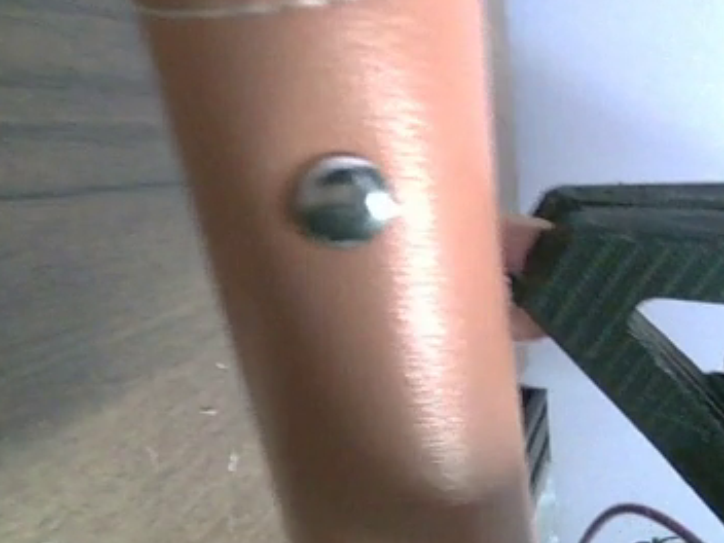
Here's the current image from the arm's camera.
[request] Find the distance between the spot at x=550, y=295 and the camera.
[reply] Along the camera's viewing axis, the spot at x=550, y=295 is 10.7 cm out.
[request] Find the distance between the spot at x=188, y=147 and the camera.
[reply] Along the camera's viewing axis, the spot at x=188, y=147 is 6.1 cm out.
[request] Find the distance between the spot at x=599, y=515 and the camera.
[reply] Along the camera's viewing axis, the spot at x=599, y=515 is 74.6 cm out.
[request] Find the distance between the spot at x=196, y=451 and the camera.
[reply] Along the camera's viewing axis, the spot at x=196, y=451 is 19.4 cm out.
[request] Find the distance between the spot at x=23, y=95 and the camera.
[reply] Along the camera's viewing axis, the spot at x=23, y=95 is 14.8 cm out.
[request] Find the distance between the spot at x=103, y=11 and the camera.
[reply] Along the camera's viewing axis, the spot at x=103, y=11 is 17.2 cm out.
